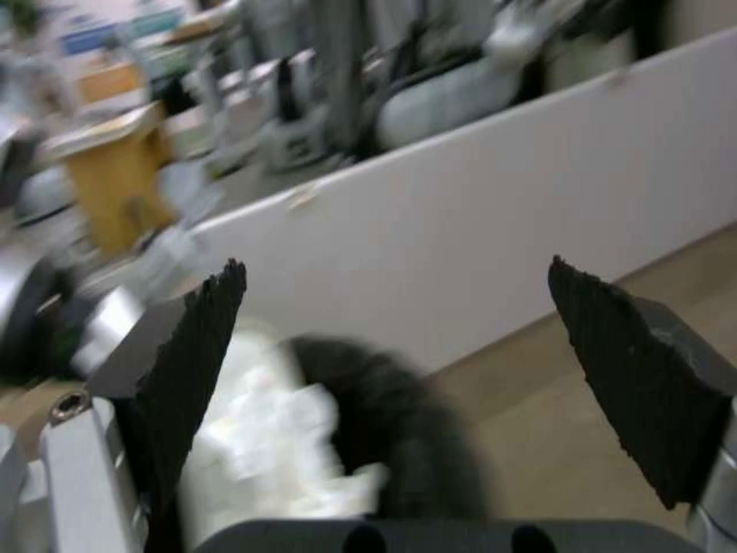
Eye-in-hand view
how far the white board located at column 476, row 223 from point column 536, row 322
Answer:
The distance is about 0.265 m.
Quick one: depth of the white board located at column 476, row 223?
Answer:
Its depth is about 0.762 m.
From where this photo was taken, how far away is point column 536, row 322?
Answer:
It's 0.878 m away.
what depth is point column 345, row 322 at
Answer:
It's 0.755 m away.
What distance is point column 380, row 340 from the camera at?
Answer:
0.792 m, roughly.
